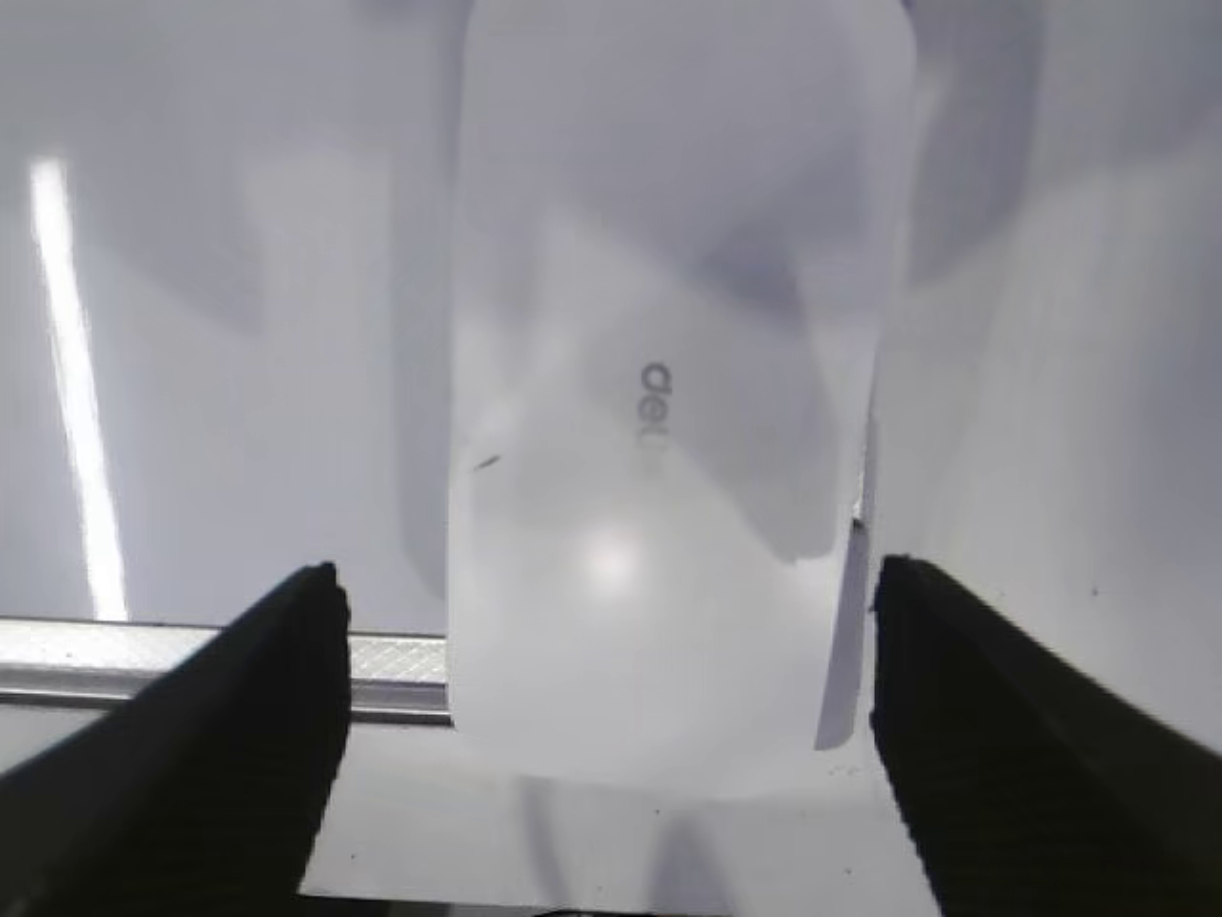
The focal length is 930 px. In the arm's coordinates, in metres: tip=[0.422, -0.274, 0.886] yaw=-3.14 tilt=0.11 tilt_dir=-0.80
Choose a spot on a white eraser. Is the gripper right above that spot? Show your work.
White eraser: pixel (671, 381)
Spot straight below the gripper: (615, 537)
Gap right in the image ~ 0.008 m
Gap up in the image ~ 0.025 m
Image right, in the arm's axes = (cos(yaw), sin(yaw)) = (cos(-3.14), sin(-3.14)) = (-1.000, -0.002)
Image up, in the arm's axes = (-sin(yaw), cos(yaw)) = (0.002, -1.000)
Move = gap right * image right + gap up * image up = 0.008 * (-1.000, -0.002) + 0.025 * (0.002, -1.000) = (-0.008, -0.025) m
Goal = tip + move = (0.422, -0.274) + (-0.008, -0.025) = (0.414, -0.299) m
Length of the move = sqrt((-0.008)**2 + (-0.025)**2) = 0.026 m
Lined up (within 0.02 m)? 0.026 >= 0.02, so no
